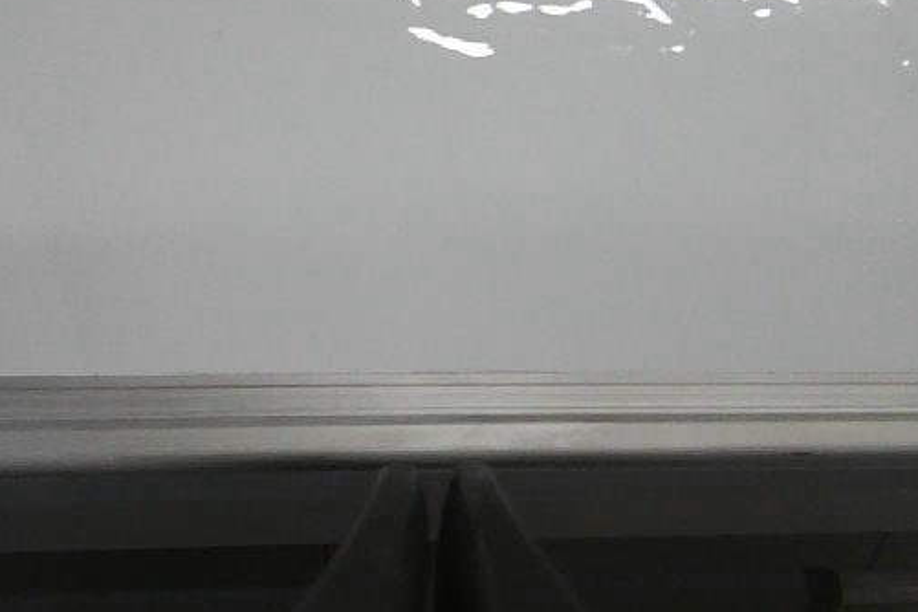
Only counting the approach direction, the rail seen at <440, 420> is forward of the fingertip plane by seventy-six millimetres.
